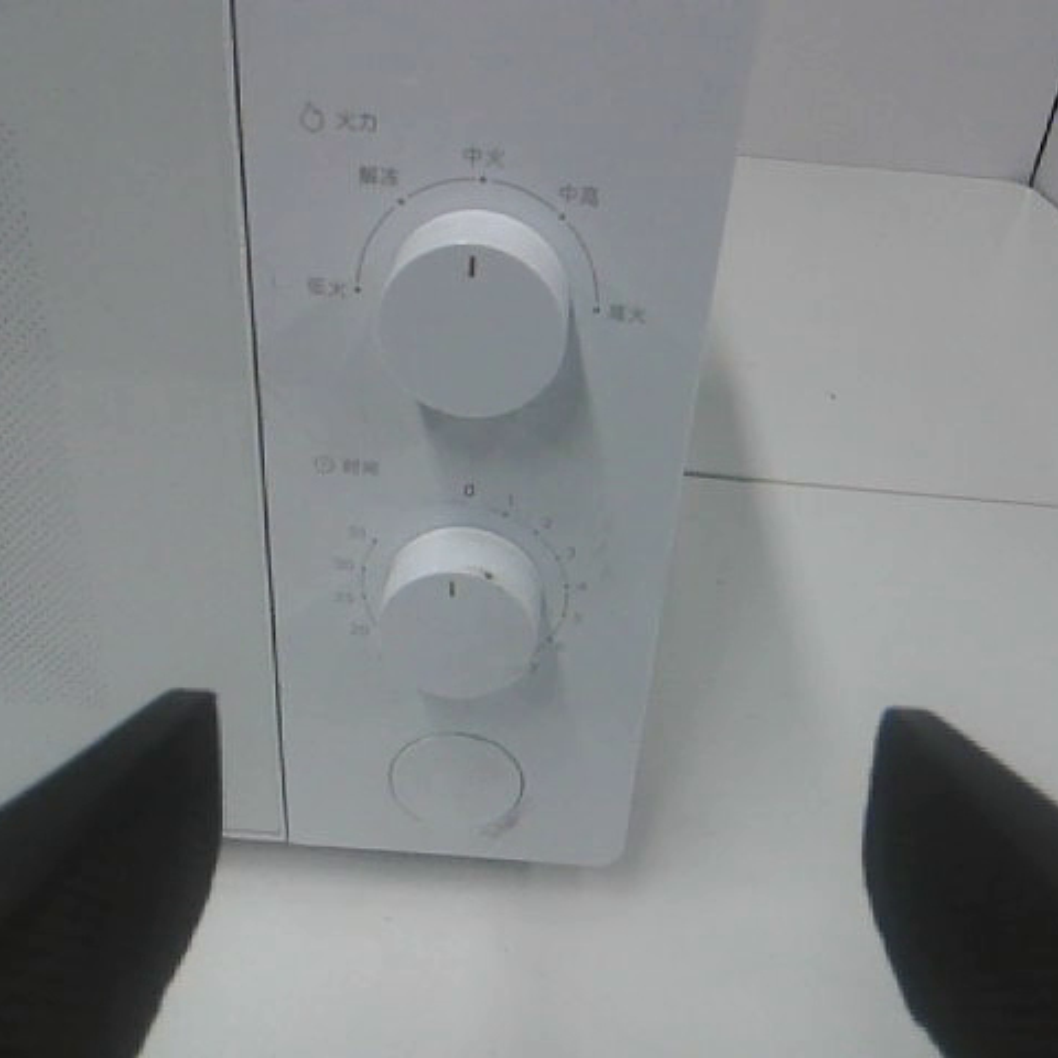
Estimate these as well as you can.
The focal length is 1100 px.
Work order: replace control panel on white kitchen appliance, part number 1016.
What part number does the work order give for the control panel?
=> The work order gives part number 1016.
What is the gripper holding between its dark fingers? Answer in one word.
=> Nothing
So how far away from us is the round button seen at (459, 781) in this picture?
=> 29.1 centimetres.
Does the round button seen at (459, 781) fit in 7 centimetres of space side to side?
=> Yes.
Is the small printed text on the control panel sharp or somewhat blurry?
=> The small printed text is somewhat blurry.
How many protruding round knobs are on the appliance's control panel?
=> Two knobs
